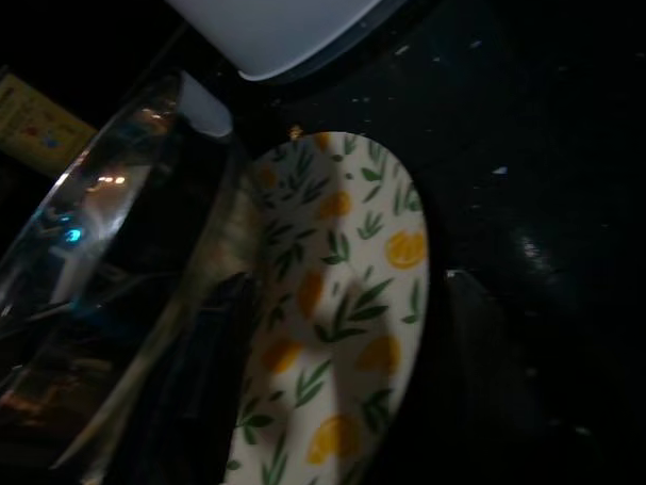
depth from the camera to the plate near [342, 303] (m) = 0.139
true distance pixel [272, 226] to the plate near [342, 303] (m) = 0.061
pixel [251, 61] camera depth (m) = 0.280
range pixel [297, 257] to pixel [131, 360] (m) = 0.072
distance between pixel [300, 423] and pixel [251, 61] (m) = 0.234
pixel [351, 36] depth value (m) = 0.236
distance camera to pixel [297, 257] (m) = 0.165
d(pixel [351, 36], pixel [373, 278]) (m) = 0.160
